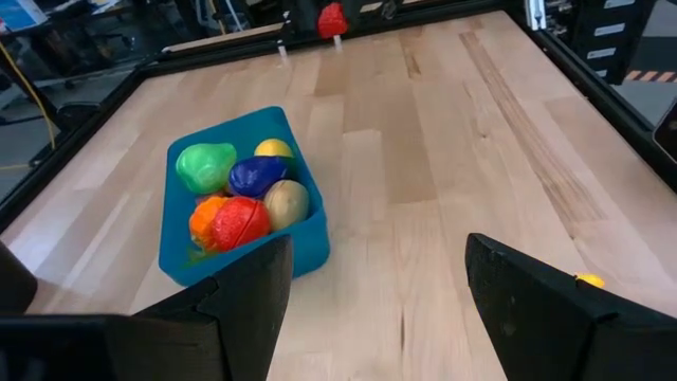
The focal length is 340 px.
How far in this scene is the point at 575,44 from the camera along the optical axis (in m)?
0.62

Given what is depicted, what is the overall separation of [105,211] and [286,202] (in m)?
0.26

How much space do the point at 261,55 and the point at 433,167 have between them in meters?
0.48

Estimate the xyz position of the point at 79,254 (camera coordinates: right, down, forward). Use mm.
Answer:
(-279, 64, 361)

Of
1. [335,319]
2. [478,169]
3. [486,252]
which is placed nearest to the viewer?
[486,252]

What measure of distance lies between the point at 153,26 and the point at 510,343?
429.8 centimetres

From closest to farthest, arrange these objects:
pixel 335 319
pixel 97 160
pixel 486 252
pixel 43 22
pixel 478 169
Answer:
1. pixel 486 252
2. pixel 335 319
3. pixel 478 169
4. pixel 97 160
5. pixel 43 22

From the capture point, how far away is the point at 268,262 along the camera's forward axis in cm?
8.8

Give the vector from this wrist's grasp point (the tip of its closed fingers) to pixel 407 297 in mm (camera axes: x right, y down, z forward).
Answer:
(38, 57, 142)

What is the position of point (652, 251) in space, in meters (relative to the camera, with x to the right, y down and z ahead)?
(0.221, 0.040, 0.241)

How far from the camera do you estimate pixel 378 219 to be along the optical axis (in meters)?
0.31

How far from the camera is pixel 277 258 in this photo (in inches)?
3.66

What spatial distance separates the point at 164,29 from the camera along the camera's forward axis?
3469 mm

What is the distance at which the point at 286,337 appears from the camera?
24.9 cm

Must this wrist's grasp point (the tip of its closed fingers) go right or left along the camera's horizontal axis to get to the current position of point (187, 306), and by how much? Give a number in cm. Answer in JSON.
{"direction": "left", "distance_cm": 3.8}

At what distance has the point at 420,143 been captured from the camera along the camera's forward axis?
38.0 cm

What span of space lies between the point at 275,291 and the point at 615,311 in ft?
0.24

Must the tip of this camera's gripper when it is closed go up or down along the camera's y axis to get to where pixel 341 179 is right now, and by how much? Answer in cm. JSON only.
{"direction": "up", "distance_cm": 3.5}

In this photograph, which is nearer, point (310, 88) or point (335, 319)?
point (335, 319)

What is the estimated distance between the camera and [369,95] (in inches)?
18.79

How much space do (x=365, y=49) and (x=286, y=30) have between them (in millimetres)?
186

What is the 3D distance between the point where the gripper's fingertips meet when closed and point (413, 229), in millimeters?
194

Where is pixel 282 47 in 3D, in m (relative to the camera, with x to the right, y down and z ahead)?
(-0.111, -0.278, 0.644)

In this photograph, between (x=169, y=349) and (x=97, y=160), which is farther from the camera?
(x=97, y=160)

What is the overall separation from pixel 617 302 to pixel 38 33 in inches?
104.60

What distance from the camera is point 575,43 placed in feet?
2.04
